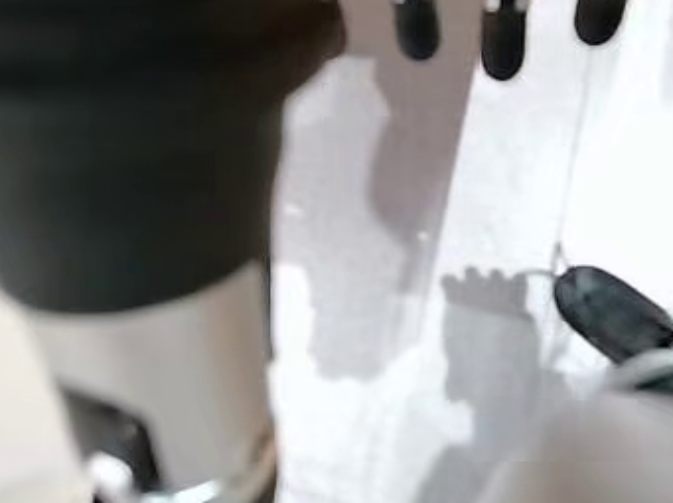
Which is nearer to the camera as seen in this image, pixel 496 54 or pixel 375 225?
pixel 496 54

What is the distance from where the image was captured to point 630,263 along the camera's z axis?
1.998 ft

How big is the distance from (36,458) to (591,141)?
602 millimetres

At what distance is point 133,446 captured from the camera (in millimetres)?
97

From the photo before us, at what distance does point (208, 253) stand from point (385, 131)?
2.157 ft

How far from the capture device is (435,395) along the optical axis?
676 millimetres

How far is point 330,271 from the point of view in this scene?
0.731 meters

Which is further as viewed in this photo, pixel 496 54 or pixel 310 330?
pixel 310 330

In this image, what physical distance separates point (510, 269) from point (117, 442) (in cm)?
59.3

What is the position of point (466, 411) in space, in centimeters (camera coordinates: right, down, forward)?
(13.9, 16.9, 66.1)

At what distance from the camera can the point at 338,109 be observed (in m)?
0.741

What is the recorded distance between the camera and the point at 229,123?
6.9 centimetres

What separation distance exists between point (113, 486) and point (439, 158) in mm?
621

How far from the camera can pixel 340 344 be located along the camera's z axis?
28.52 inches

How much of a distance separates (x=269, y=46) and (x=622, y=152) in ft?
2.127

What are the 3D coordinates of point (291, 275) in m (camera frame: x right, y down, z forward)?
(-0.052, 0.027, 0.752)

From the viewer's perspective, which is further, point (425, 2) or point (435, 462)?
point (435, 462)

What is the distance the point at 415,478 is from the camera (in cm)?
68.6

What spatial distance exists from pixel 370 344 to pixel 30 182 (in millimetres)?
654

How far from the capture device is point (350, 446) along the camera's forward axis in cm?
71.9

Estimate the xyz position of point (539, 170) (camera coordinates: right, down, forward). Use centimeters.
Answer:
(22.2, -8.8, 65.2)
